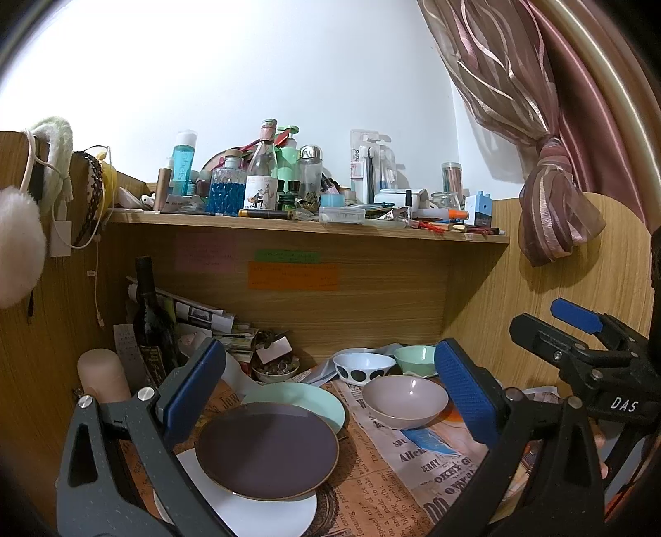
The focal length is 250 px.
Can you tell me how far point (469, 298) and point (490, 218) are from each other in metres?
0.20

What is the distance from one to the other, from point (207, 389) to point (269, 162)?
354mm

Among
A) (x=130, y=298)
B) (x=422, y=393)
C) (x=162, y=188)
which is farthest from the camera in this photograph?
(x=422, y=393)

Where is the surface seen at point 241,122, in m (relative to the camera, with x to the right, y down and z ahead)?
(-0.207, -0.336, 0.502)

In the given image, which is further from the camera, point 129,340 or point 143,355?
point 129,340

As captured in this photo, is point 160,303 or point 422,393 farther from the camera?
point 422,393

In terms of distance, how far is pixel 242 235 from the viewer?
529mm

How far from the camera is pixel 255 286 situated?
54.8 centimetres

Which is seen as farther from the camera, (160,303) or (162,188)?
(160,303)

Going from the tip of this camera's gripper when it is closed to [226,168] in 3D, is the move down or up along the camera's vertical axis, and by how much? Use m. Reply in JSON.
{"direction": "up", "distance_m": 0.187}

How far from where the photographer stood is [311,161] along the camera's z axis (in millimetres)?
439

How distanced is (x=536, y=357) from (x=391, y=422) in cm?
30.4

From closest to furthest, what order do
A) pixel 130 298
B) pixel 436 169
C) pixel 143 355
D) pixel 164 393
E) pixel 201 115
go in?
pixel 164 393
pixel 143 355
pixel 130 298
pixel 201 115
pixel 436 169

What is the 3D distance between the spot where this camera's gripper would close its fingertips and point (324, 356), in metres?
0.51

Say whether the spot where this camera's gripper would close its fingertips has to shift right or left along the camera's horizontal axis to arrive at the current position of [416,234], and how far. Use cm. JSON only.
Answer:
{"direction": "right", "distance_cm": 13.7}

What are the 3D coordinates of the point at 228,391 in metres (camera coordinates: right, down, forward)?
(-0.179, 0.220, 0.384)

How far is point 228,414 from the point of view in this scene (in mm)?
328

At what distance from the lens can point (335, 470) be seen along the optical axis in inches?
10.55

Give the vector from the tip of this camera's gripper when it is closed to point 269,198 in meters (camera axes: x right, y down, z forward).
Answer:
(-0.089, -0.135, 0.231)

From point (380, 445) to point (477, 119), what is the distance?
24.70 inches

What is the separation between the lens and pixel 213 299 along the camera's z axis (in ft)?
1.73

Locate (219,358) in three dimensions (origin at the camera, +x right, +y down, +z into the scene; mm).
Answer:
(-48, 40, 97)

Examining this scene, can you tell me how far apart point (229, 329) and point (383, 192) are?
40.7cm

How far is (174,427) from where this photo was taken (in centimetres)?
5.6

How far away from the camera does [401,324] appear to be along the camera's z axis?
2.110 ft

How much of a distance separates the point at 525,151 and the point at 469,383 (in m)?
0.59

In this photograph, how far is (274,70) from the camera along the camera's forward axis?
1.631 feet
